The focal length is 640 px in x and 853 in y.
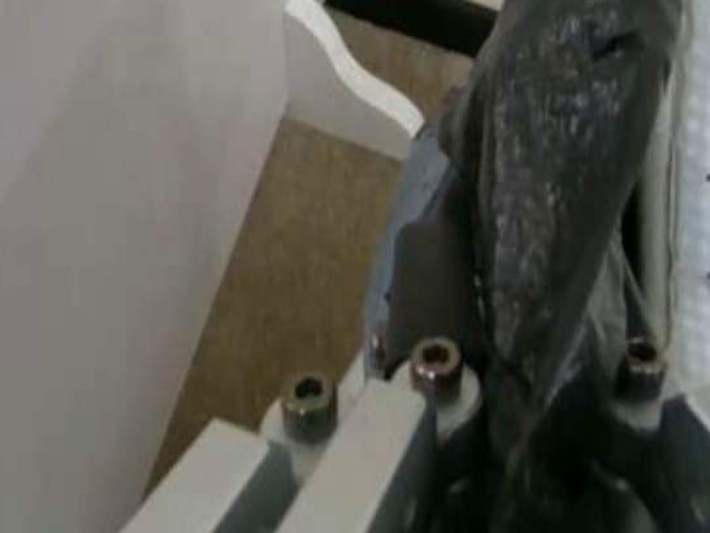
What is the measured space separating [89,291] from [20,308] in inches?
1.95

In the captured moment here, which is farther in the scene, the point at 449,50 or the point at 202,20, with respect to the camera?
the point at 449,50

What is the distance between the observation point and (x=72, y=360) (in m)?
0.316

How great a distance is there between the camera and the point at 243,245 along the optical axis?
1.748 ft

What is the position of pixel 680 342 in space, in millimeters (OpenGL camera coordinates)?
(69, -12, -130)

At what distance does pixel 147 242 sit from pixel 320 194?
213 millimetres

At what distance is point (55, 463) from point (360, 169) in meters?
0.315

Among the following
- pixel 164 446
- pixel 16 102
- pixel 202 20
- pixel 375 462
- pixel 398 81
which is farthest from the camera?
pixel 398 81

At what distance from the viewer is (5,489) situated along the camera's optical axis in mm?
289

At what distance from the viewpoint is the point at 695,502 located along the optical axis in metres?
0.085

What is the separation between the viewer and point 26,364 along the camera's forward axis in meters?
0.281

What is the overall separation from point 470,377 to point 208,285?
401mm

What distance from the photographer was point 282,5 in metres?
0.492

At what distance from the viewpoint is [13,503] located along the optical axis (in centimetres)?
29.9

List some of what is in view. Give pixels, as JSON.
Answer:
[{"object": "black liner", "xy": [557, 174]}]

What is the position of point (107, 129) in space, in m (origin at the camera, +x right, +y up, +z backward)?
(-0.108, 0.046, -0.295)

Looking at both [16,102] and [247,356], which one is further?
[247,356]

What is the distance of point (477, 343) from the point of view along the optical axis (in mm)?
100
